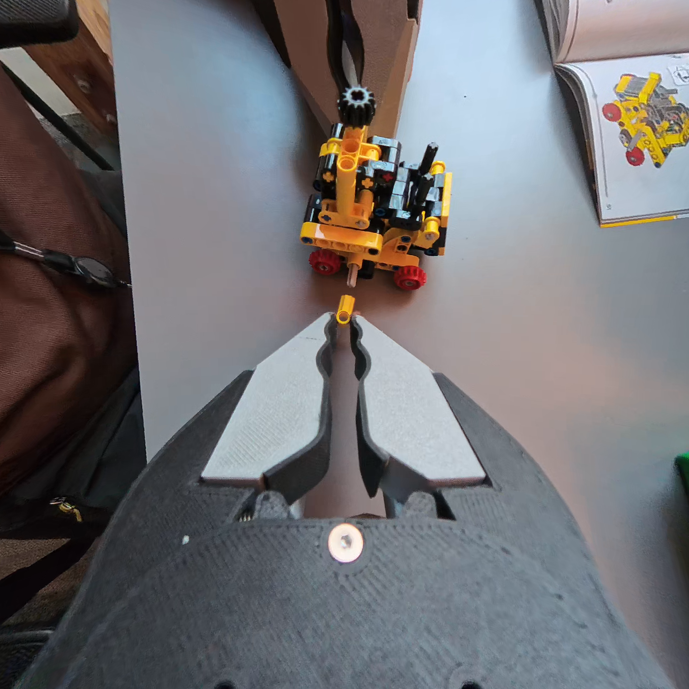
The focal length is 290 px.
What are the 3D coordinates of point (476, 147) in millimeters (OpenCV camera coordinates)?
(85, -127, 187)

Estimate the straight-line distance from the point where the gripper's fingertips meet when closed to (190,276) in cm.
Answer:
9.4

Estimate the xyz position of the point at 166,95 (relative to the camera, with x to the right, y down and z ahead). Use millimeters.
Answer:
(-114, -160, 185)

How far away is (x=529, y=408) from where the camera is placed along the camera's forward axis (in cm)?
16.2

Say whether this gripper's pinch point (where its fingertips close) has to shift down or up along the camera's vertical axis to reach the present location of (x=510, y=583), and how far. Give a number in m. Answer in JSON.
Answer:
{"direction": "down", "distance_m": 0.051}

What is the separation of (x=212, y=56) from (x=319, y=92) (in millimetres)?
109

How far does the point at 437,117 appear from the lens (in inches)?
7.45

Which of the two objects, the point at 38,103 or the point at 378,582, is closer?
the point at 378,582

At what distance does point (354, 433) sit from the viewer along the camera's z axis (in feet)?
0.517

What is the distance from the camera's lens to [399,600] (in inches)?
1.70

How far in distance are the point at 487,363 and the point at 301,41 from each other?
0.613 ft

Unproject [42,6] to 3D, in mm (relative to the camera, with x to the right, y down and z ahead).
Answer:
(-266, -297, 254)

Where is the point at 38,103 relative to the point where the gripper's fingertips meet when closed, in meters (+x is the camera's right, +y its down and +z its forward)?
(-0.735, -0.564, 0.541)

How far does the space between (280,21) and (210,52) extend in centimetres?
9.2

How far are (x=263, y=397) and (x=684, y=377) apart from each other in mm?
235

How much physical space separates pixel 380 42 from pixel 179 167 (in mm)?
130

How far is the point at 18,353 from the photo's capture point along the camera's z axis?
0.651ft

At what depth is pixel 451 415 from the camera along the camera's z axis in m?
0.080

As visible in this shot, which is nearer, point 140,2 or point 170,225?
point 170,225

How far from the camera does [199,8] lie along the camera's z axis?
196mm

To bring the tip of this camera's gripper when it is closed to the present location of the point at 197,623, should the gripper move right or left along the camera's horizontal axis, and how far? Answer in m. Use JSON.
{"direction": "left", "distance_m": 0.021}

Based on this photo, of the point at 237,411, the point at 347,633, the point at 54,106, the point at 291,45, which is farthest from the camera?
the point at 54,106

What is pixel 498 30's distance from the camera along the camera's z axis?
0.659ft

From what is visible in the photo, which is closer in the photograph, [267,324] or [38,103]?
[267,324]

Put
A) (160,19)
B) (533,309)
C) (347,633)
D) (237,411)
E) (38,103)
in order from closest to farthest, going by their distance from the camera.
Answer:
(347,633) → (237,411) → (533,309) → (160,19) → (38,103)

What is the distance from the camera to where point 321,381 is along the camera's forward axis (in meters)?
0.091

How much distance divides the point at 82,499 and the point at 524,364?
385mm
